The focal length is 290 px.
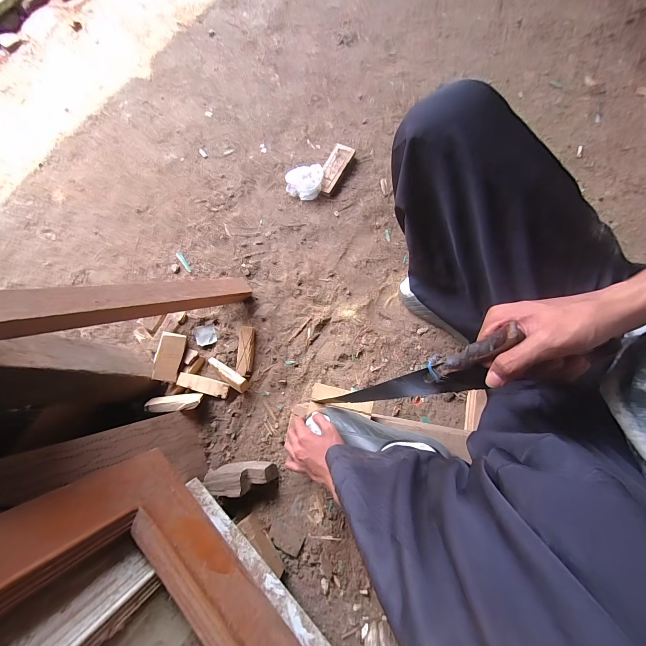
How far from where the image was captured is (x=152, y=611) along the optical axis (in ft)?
1.381

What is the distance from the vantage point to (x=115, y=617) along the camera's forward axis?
383 millimetres

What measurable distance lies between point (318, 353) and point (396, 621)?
1.914ft

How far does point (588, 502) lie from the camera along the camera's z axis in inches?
5.72

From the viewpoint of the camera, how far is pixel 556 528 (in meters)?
0.140

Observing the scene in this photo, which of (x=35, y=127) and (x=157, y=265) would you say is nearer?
(x=157, y=265)

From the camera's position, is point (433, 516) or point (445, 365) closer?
point (433, 516)

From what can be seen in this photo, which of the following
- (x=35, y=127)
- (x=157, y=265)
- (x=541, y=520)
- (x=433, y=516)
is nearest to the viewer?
(x=541, y=520)

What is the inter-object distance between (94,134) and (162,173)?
0.266 metres

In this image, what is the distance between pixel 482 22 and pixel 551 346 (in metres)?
1.139

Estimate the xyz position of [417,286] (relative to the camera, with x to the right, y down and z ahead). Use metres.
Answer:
(0.146, -0.057, 0.449)

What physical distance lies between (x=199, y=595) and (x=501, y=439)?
0.473 m

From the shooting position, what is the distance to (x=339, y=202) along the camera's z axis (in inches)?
32.45

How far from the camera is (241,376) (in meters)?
0.702

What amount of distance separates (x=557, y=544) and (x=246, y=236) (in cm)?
84.4

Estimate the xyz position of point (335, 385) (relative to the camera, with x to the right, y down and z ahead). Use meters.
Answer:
(0.032, 0.155, 0.722)

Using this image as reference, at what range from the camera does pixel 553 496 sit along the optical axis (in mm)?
155

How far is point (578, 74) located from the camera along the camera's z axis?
789 mm

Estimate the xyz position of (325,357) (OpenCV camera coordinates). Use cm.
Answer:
(0.7, 8.7, 74.1)

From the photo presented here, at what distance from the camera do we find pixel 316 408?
58.7 centimetres

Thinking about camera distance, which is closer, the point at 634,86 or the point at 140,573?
the point at 140,573

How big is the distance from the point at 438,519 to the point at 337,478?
0.168 m

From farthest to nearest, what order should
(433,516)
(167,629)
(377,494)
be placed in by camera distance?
(167,629) → (377,494) → (433,516)
